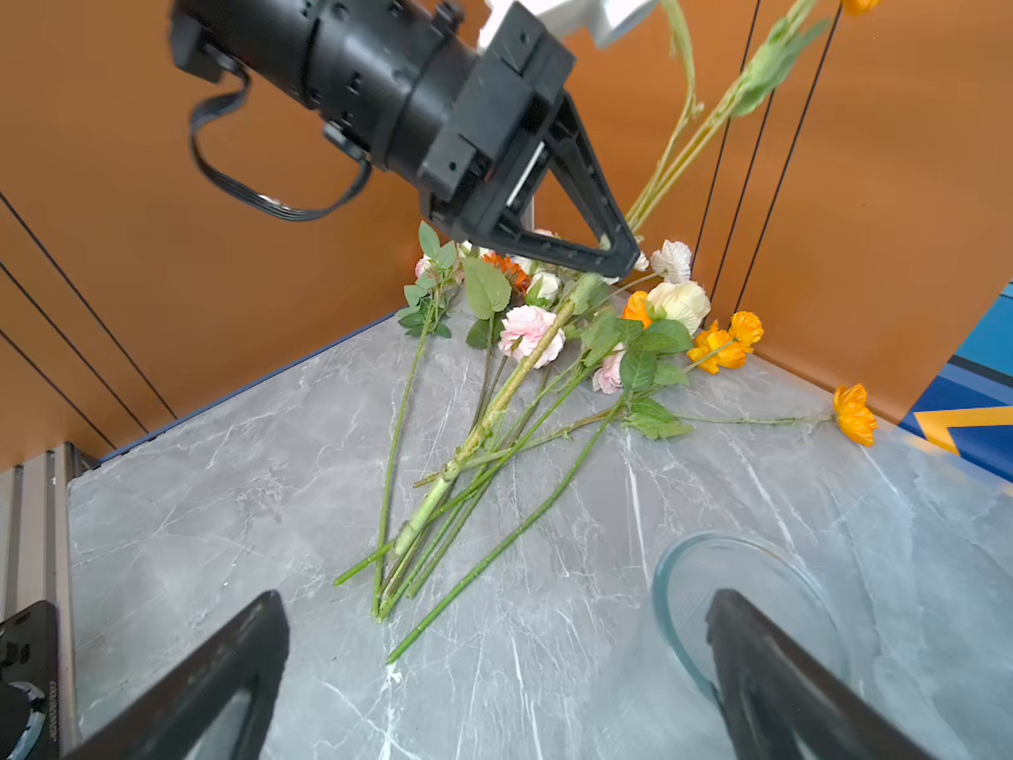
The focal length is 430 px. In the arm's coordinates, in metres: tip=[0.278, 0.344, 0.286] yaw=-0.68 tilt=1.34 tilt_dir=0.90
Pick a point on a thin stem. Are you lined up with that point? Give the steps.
Thin stem: at (471, 576)
Going straight down, the gripper lands: below the image
Gap right in the image: about -0.036 m
Gap up in the image: about 0.133 m
Image right, in the arm's axes = (cos(yaw), sin(yaw)) = (cos(-0.68), sin(-0.68)) = (0.778, -0.629)
Image up, in the arm's axes = (-sin(yaw), cos(yaw)) = (0.629, 0.778)
Move = gap right * image right + gap up * image up = -0.036 * (0.778, -0.629) + 0.133 * (0.629, 0.778) = (0.056, 0.126) m
Goal = tip + move = (0.278, 0.344) + (0.056, 0.126) = (0.334, 0.470) m
Length of the move = sqrt(0.056^2 + 0.126^2) = 0.138 m
Lined up (within 0.02 m)? 0.138 >= 0.02, so no
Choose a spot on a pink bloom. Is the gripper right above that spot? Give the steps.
Pink bloom: at (526, 323)
Going straight down, the gripper lands: below the image
Gap right in the image: about 0.028 m
Gap up in the image: about 0.372 m
Image right, in the arm's axes = (cos(yaw), sin(yaw)) = (cos(-0.68), sin(-0.68)) = (0.778, -0.629)
Image up, in the arm's axes = (-sin(yaw), cos(yaw)) = (0.629, 0.778)
Move = gap right * image right + gap up * image up = 0.028 * (0.778, -0.629) + 0.372 * (0.629, 0.778) = (0.256, 0.272) m
Goal = tip + move = (0.278, 0.344) + (0.256, 0.272) = (0.534, 0.616) m
Length of the move = sqrt(0.256^2 + 0.272^2) = 0.374 m
Lined up (within 0.02 m)? 0.374 >= 0.02, so no
